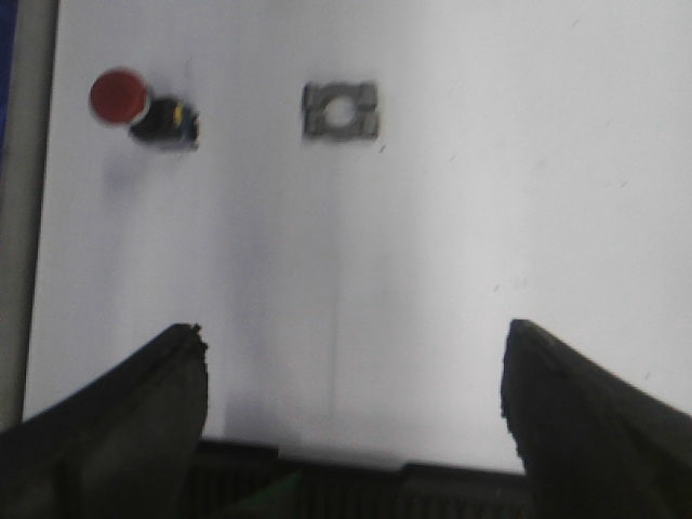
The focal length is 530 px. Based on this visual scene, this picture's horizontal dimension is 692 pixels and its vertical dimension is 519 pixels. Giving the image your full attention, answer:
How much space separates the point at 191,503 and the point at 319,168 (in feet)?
0.757

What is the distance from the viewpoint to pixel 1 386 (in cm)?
38.5

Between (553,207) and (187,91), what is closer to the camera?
(553,207)

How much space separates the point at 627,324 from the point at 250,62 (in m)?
0.311

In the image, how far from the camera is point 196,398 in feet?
0.344

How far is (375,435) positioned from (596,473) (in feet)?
0.917

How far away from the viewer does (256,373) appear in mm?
365

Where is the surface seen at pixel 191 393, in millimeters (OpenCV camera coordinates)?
(-30, 30, 103)

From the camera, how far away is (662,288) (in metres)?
0.314

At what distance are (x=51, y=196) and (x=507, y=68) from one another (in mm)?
355

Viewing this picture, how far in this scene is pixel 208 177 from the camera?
39.3cm

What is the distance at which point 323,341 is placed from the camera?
1.171 feet

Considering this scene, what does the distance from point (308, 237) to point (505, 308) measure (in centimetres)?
13.8

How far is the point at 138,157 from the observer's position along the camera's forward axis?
409 mm

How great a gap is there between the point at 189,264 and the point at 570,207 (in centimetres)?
26.2

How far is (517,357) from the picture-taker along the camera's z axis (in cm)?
10.5

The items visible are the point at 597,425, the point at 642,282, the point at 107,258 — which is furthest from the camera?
the point at 107,258

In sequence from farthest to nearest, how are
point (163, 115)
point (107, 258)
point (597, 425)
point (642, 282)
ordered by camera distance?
1. point (107, 258)
2. point (163, 115)
3. point (642, 282)
4. point (597, 425)

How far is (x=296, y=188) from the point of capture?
376mm

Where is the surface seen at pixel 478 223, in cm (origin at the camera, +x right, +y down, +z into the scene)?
(8.5, -0.8, 34.4)

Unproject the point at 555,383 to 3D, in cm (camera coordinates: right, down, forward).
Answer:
(3.5, 2.5, 9.0)

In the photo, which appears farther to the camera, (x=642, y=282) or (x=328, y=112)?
(x=328, y=112)

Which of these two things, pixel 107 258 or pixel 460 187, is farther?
pixel 107 258
